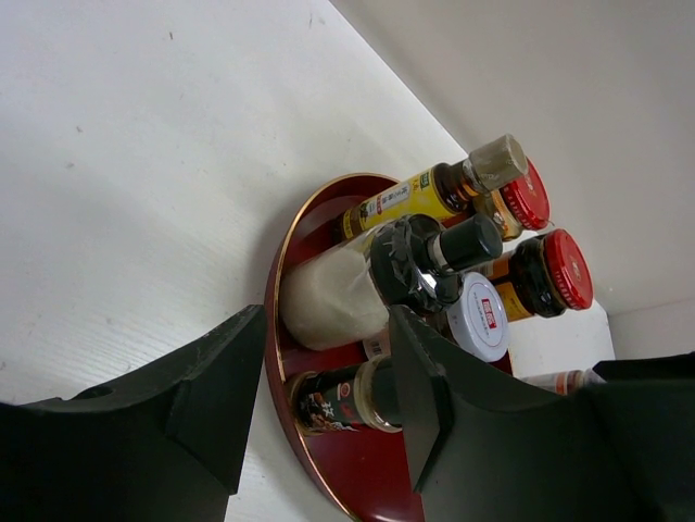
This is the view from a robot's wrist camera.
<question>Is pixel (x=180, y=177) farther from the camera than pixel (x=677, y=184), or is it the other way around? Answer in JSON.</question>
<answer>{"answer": "pixel (x=677, y=184)"}</answer>
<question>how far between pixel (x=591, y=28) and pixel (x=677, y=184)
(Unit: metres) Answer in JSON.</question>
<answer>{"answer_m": 0.288}</answer>
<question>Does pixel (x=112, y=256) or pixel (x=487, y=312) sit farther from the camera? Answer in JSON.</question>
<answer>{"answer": "pixel (x=487, y=312)"}</answer>
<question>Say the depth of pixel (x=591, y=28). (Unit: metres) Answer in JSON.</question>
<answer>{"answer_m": 0.464}</answer>
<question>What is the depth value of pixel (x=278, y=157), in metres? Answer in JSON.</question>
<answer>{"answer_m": 0.339}</answer>
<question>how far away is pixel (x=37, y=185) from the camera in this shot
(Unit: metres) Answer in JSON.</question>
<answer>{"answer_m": 0.212}</answer>
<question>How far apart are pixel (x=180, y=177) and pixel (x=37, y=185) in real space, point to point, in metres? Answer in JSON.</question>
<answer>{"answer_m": 0.079}</answer>
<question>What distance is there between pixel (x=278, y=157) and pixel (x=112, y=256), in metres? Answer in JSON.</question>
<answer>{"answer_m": 0.157}</answer>
